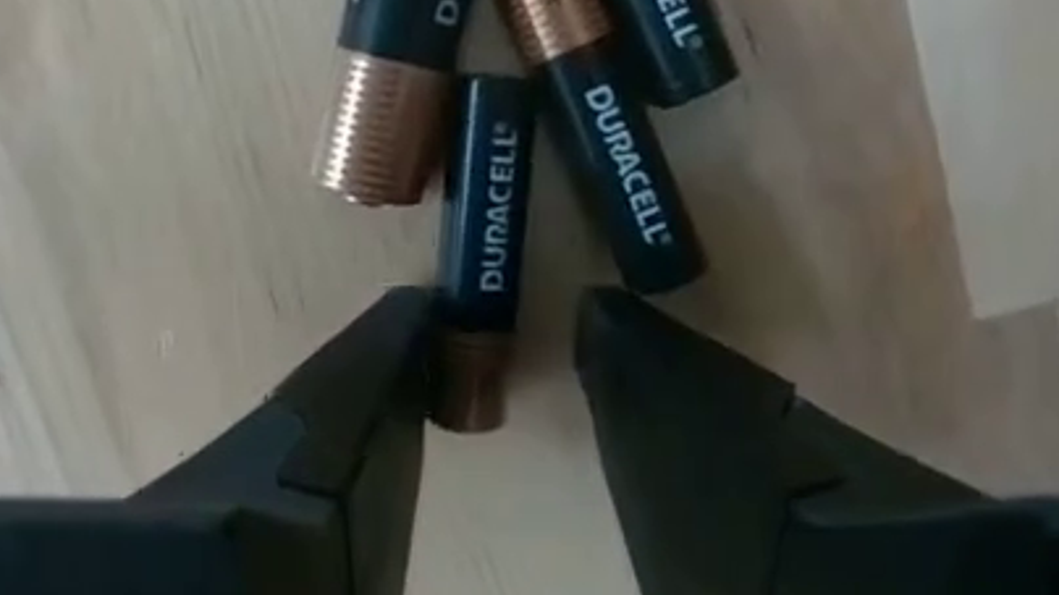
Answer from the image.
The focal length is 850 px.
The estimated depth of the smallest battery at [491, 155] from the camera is 3.8 inches.
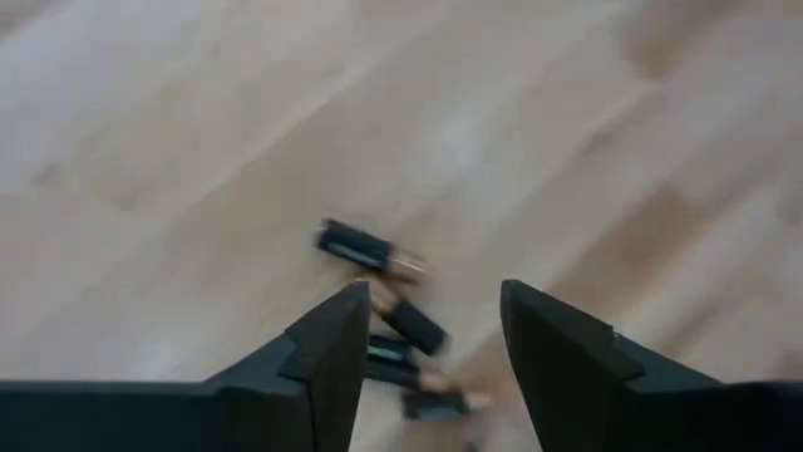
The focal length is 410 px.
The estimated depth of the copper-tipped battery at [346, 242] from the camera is 6.9 inches.
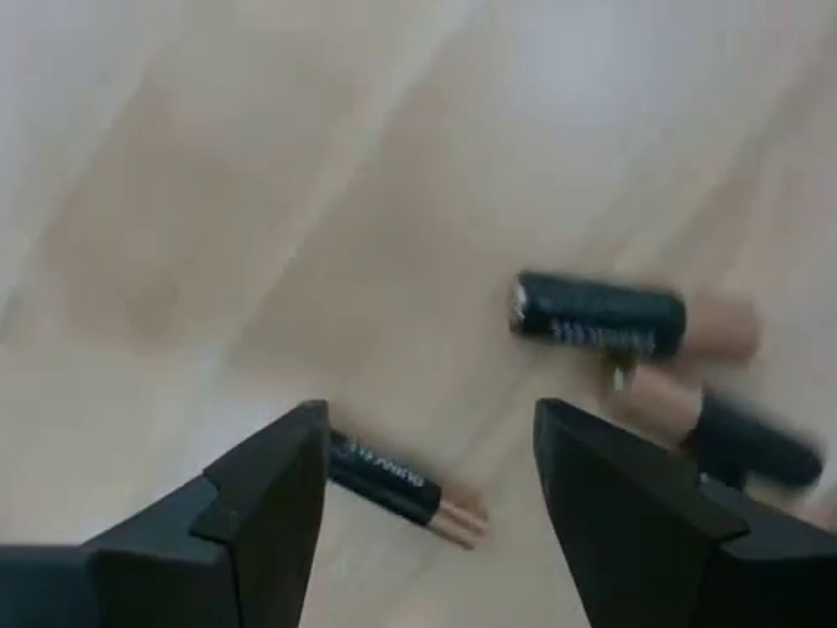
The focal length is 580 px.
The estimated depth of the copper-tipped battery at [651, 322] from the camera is 4.6 inches.
